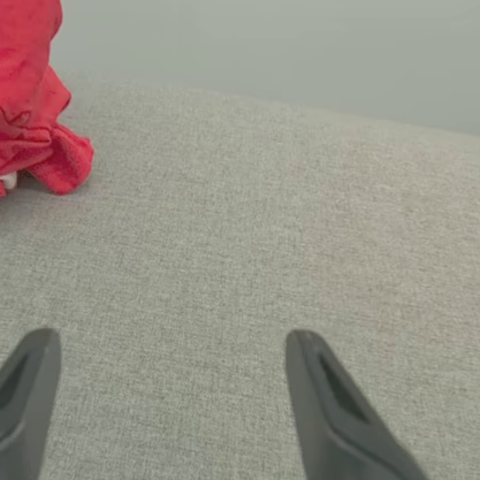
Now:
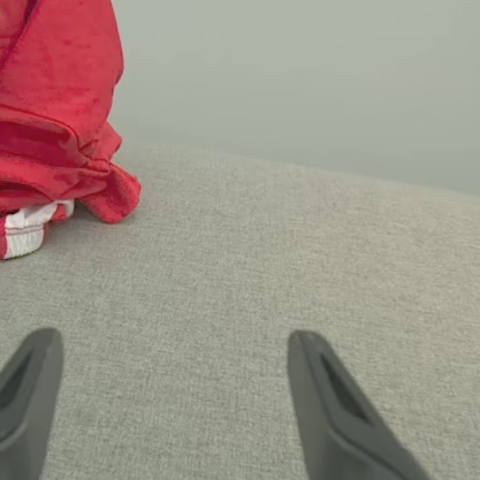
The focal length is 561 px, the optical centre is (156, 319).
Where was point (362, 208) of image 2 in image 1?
[348, 166]
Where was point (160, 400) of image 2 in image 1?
[96, 424]
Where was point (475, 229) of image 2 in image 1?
[474, 191]
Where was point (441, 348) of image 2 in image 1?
[416, 351]
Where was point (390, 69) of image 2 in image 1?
out of view
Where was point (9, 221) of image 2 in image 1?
out of view
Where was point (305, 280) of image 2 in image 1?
[273, 265]
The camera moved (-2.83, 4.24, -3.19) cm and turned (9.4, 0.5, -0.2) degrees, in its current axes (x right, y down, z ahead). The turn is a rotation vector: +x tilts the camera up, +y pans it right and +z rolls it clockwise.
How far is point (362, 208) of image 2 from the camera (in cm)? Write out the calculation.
In image 1: (348, 166)
Lens distortion: small
Corrected for the turn = (348, 166) rotated by (-9.4, -0.5, 0.2) degrees = (337, 262)
Parallax in y = 262 − 208 = 54 px
Pixels from centre = 262 − 319 = -57 px
Depth = (focal length × move down − pixels from centre × move ahead) / parallax = (561 × 4.24 − (-57) × (-3.19)) / 54 = (2378.64 − 181.83) / 54 = 2196.81 / 54 = 40.7 cm
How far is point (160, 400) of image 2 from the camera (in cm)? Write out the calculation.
In image 1: (96, 424)
Lens distortion: small
Corrected for the turn = (96, 424) rotated by (-9.4, -0.5, 0.2) degrees = (88, 523)
Parallax in y = 523 − 400 = 123 px
Pixels from centre = 523 − 319 = 204 px
Depth = (focal length × move down − pixels from centre × move ahead) / parallax = (561 × 4.24 − 204 × (-3.19)) / 123 = (2378.64 − (-650.76)) / 123 = 3029.4 / 123 = 24.6 cm
